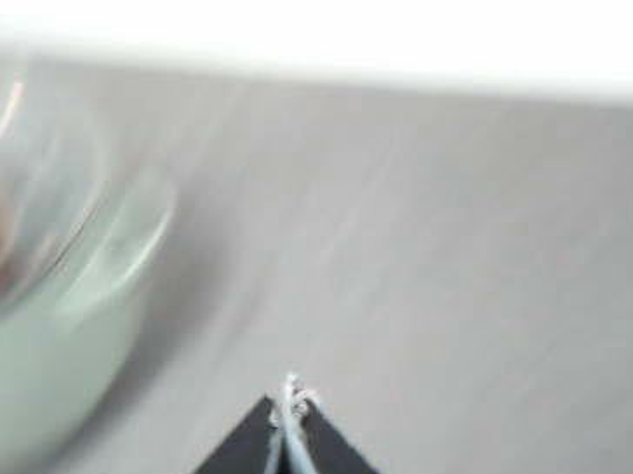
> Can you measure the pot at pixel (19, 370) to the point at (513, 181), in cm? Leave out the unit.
43.2
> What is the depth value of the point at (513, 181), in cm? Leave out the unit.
67.2
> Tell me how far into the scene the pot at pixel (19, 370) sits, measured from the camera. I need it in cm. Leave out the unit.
41.5
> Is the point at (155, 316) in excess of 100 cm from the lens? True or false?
False
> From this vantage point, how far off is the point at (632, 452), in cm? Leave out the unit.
47.2
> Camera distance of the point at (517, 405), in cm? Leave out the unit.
49.8
